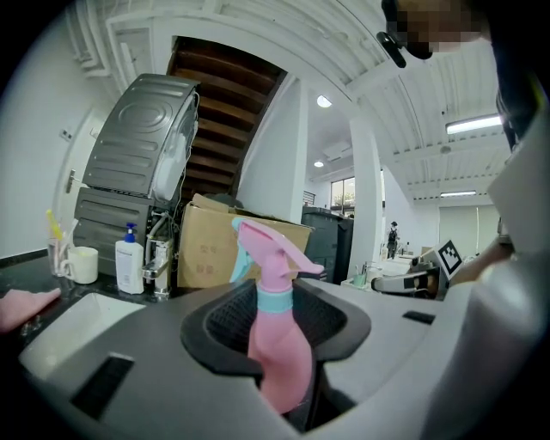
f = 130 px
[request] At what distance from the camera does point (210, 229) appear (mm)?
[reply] That's 397 mm.
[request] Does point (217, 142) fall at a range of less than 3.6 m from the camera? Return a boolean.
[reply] true
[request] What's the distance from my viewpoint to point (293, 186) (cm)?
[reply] 84.6 cm.
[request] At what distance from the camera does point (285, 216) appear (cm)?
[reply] Close to 87.1 cm.
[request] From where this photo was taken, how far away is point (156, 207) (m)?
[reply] Roughly 0.557 m.
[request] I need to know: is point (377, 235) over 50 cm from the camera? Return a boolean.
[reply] true
